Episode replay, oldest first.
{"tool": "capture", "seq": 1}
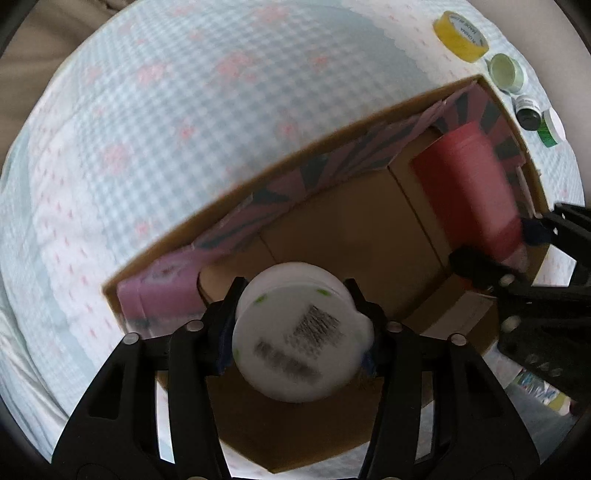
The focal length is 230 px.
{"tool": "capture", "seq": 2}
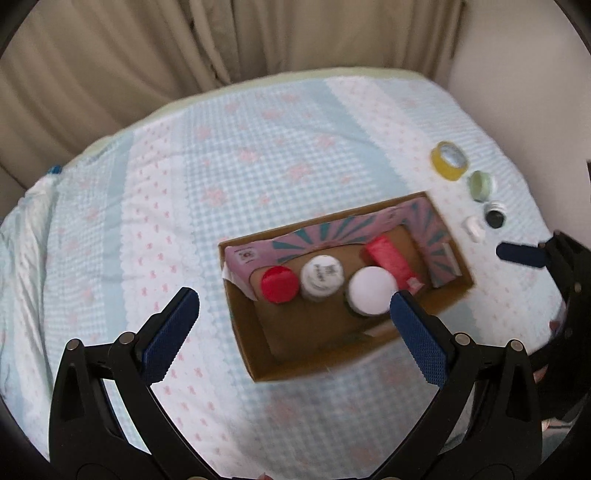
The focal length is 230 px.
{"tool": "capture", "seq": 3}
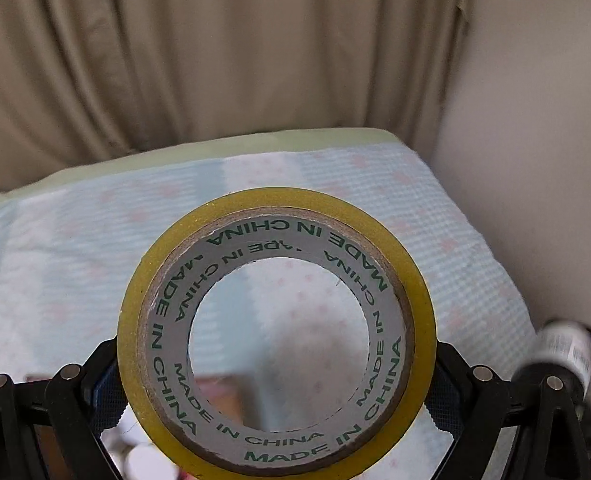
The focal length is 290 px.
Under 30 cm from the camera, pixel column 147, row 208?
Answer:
no
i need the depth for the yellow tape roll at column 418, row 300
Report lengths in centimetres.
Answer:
I'd say 9 cm.
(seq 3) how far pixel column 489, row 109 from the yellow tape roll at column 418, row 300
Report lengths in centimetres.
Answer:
About 75 cm apart.
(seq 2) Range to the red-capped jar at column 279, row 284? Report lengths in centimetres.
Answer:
I'd say 30 cm.
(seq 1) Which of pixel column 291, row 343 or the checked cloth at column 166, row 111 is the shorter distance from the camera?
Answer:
Pixel column 291, row 343, it seems.
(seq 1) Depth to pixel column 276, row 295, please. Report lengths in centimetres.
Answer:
Looks like 8 cm.
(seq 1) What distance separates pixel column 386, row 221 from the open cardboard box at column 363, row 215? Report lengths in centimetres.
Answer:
Just about 2 cm.
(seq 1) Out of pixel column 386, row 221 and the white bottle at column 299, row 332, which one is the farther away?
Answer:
Pixel column 386, row 221.
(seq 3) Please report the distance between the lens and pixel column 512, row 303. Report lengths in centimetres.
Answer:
Its depth is about 45 cm.
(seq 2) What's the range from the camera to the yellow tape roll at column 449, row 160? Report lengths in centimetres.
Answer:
Approximately 44 cm.
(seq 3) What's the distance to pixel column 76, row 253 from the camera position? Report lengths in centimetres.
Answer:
Maybe 47 cm.
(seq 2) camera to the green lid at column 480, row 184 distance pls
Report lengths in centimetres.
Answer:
It's roughly 37 cm from the lens.
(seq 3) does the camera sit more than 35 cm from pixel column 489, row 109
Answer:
yes
